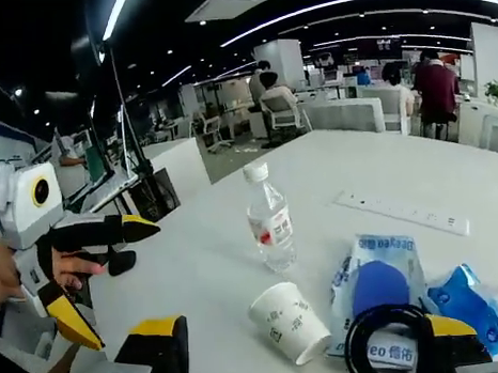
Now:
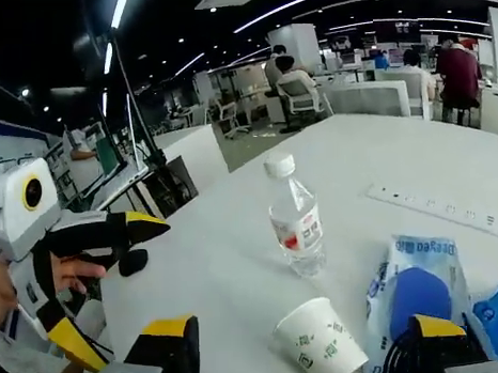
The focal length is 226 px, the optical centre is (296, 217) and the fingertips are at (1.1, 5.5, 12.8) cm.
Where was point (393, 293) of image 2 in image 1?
[356, 282]
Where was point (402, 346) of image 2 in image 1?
[362, 325]
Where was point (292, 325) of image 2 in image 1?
[264, 303]
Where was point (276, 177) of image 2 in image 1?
[252, 182]
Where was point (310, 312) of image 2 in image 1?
[279, 293]
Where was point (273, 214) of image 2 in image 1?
[250, 213]
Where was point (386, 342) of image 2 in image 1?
[349, 323]
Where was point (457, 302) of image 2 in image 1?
[415, 289]
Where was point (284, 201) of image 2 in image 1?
[259, 202]
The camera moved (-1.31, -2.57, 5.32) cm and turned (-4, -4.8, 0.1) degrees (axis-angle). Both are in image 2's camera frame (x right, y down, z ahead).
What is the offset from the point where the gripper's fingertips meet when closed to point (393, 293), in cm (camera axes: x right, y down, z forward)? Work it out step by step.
Match in image 1: (356, 282)
Lens distortion: too large to triangulate
Depth by eye ≈ 27.8 cm
Right of the camera ≈ 13.3 cm
Down from the camera ≈ 10.4 cm
Offset = (right, down, depth) − fingertips = (13.3, 10.4, 27.8) − (1.1, 5.5, 12.8) = (12.2, 4.9, 15.0) cm
If I closed now, would that point be between the fingertips? no
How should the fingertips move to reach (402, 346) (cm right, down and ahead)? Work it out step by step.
Match in image 1: (362, 325)
Lens distortion: too large to triangulate
Depth by eye ≈ 20.5 cm
Right of the camera ≈ 12.0 cm
Down from the camera ≈ 14.7 cm
Offset = (right, down, depth) − fingertips = (12.0, 14.7, 20.5) − (1.1, 5.5, 12.8) = (10.9, 9.2, 7.7) cm
If I closed now, would that point be between the fingertips? no
